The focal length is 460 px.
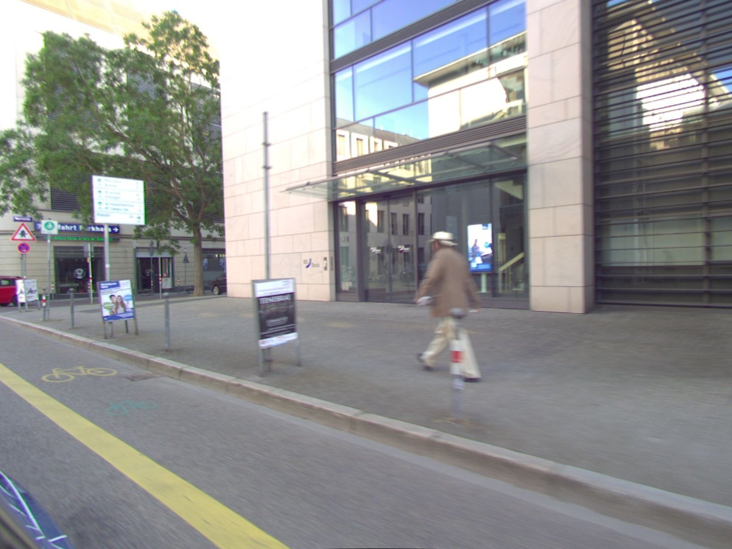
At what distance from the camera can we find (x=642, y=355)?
6087 mm

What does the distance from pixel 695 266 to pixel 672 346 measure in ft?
13.2

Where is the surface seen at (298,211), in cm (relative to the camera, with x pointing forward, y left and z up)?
(1659, 243, 223)

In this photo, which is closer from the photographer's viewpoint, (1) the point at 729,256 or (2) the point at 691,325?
(2) the point at 691,325

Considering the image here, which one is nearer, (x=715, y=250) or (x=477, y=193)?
(x=715, y=250)

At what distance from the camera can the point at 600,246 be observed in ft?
34.2

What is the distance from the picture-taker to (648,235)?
10.2 m

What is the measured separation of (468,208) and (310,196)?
61.5 feet

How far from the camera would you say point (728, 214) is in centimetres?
884

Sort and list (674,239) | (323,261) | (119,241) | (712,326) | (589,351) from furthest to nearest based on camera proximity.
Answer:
(119,241) > (323,261) > (674,239) > (712,326) > (589,351)

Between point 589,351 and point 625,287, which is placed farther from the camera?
point 625,287

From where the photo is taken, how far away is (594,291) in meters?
10.1

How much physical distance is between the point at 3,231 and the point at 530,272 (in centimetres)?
3255

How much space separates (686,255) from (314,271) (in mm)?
10885

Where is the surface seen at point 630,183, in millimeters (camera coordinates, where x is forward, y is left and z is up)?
(9993, -5914, 1969)

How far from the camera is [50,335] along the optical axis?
1222 centimetres

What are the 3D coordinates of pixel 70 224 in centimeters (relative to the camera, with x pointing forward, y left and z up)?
(3088, 1956, 319)

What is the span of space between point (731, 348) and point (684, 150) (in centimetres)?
501

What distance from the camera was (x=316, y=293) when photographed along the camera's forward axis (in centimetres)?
1605

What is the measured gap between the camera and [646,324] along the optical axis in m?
8.37

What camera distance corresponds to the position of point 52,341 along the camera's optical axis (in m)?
11.9

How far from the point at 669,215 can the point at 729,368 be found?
5378mm

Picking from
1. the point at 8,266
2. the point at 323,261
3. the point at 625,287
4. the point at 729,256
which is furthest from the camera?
the point at 8,266
